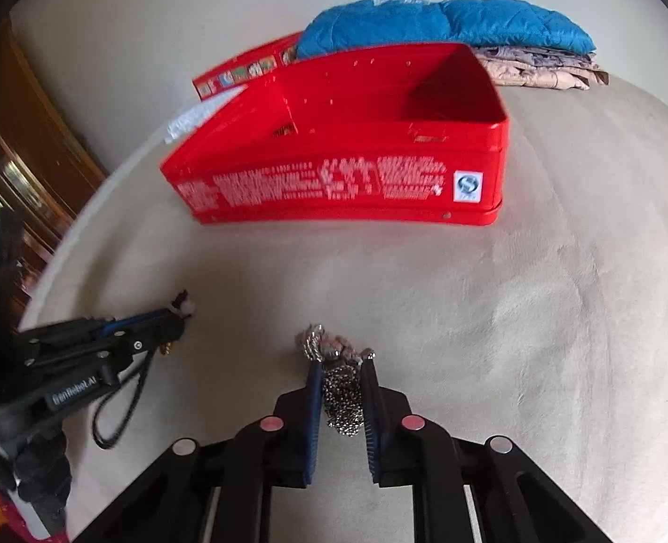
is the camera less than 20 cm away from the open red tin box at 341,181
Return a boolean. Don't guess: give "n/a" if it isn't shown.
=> true
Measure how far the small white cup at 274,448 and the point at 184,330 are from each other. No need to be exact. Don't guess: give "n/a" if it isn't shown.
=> n/a
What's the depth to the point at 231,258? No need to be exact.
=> 20 cm
